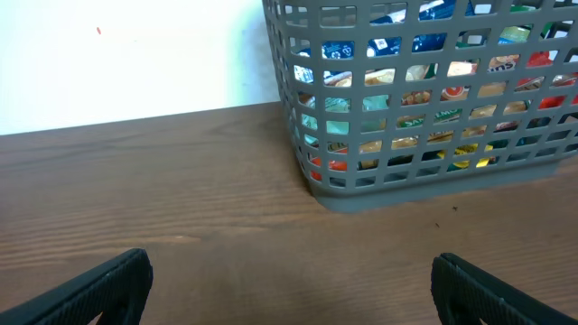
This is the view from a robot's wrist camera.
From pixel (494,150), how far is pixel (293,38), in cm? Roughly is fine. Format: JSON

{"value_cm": 24}

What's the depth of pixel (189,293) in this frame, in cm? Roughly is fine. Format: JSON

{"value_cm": 27}

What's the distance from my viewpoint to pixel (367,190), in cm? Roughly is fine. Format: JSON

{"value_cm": 31}

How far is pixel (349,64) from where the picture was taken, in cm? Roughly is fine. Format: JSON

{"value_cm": 22}

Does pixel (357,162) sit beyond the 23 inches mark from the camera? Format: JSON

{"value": false}

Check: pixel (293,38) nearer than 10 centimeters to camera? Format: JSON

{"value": false}

